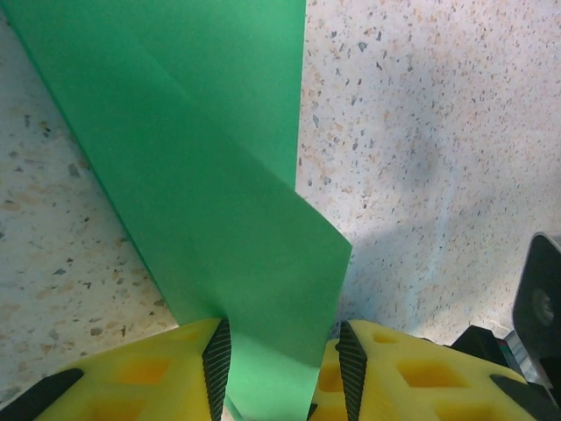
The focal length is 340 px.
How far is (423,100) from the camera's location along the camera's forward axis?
0.152 m

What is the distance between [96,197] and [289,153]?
0.057 m

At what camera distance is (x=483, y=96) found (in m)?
0.188

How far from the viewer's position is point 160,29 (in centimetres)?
7.5

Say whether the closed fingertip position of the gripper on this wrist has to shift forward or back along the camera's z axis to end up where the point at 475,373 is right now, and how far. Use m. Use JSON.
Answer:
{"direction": "back", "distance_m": 0.030}

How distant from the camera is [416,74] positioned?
0.143 meters

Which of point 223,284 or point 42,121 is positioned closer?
point 42,121

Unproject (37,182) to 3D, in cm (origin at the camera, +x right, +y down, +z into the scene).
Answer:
(-5.0, -0.6, 7.0)

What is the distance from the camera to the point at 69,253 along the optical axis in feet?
0.252

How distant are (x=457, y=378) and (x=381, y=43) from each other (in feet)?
0.366

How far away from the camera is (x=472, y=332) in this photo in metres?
0.134

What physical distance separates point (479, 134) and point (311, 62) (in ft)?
0.456

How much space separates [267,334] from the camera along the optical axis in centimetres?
10.1

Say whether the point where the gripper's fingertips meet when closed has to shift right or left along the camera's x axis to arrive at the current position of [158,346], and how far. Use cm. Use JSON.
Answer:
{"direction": "left", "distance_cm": 2.7}

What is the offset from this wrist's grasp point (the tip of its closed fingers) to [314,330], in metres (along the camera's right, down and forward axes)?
(0.009, 0.002, 0.010)

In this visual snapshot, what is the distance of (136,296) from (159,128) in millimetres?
44

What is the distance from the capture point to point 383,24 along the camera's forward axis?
0.403ft

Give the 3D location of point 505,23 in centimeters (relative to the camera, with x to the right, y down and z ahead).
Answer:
(12.1, -10.1, 18.2)

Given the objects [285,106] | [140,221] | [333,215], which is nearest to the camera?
[140,221]

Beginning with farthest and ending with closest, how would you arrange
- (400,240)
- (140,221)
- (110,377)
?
(400,240) > (140,221) > (110,377)

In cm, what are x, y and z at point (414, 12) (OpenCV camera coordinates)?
(5.2, -7.7, 13.2)

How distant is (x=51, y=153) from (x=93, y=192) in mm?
12

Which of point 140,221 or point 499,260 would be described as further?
point 499,260

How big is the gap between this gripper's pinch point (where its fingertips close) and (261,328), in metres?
0.009

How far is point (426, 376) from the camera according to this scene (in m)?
0.070

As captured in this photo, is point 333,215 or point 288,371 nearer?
point 288,371

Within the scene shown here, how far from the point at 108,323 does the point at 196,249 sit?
0.030 metres
